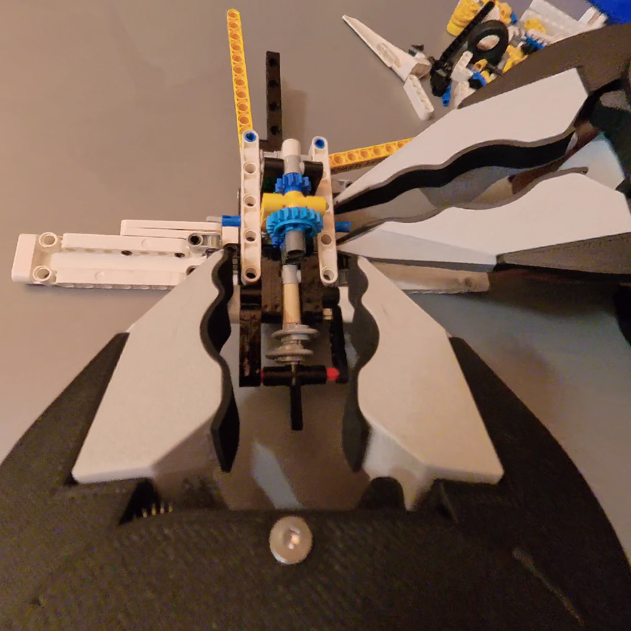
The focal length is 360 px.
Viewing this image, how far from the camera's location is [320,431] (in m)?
0.162

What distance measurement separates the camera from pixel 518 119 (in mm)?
135

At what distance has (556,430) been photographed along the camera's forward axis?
189 mm

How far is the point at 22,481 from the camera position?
60 mm

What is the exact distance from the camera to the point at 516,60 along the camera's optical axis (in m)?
0.302

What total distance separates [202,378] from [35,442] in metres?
0.032

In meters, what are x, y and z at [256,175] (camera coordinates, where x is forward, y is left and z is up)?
(0.147, 0.026, 0.059)

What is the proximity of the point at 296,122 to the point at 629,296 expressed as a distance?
234mm

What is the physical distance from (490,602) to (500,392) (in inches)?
1.66

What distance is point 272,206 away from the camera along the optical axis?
0.133m

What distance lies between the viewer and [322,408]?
0.545 ft

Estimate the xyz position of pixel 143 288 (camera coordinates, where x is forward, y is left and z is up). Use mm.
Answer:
(168, 83, 14)

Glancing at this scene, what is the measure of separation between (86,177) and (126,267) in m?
0.061

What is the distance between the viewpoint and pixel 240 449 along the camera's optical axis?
0.152 meters

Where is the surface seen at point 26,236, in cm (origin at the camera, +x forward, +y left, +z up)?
(15.6, 13.3, 3.7)

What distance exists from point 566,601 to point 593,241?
0.112 m

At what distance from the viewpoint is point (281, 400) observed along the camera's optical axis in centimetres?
16.3

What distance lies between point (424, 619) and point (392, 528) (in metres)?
0.010
